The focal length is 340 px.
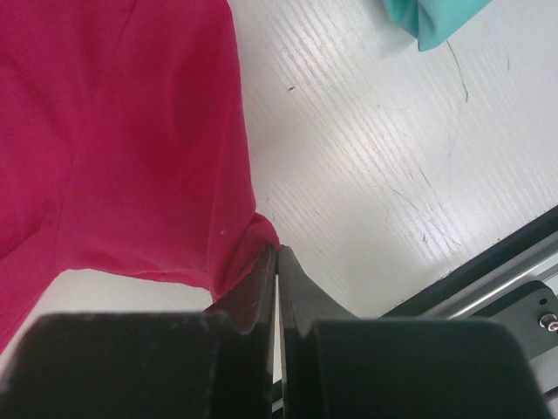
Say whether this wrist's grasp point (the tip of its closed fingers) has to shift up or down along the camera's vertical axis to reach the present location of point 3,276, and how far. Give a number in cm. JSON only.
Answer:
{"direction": "down", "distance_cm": 2.2}

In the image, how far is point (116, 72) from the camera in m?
0.183

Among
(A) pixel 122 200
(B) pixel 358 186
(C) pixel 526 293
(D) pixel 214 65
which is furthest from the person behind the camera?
(C) pixel 526 293

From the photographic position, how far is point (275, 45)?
190 millimetres

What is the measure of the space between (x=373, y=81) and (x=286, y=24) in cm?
6.0

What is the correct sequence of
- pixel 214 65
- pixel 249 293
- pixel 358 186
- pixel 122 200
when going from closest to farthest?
pixel 249 293 → pixel 214 65 → pixel 122 200 → pixel 358 186

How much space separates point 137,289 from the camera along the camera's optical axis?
0.797ft

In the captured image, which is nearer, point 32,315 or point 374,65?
point 374,65

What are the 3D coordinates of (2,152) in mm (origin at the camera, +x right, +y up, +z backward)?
(-157, 35, -191)

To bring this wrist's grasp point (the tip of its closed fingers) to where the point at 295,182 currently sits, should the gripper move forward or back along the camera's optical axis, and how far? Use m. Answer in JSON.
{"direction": "forward", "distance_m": 0.074}

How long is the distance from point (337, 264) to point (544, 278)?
0.170 meters

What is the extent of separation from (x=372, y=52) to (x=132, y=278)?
0.215 meters

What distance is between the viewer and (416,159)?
0.731ft

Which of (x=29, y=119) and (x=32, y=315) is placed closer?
(x=29, y=119)

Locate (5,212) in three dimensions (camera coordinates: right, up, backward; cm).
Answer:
(-16.4, 0.1, -20.1)

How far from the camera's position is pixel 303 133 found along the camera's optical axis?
0.211 meters

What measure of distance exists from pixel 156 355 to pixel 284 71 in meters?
0.191

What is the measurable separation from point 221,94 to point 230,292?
0.425ft

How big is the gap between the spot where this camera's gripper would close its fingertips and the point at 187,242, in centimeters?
8.8

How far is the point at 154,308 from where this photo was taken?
0.251m

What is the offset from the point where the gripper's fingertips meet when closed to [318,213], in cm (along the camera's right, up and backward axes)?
(2.8, 1.8, -8.4)

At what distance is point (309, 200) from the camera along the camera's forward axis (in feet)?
0.752

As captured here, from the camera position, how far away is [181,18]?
0.172 meters

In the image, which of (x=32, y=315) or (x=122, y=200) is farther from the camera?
(x=32, y=315)

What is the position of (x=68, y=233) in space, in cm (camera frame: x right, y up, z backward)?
(-13.4, -1.2, -21.3)

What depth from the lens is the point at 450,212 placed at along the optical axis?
240mm

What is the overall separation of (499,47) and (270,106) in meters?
0.139
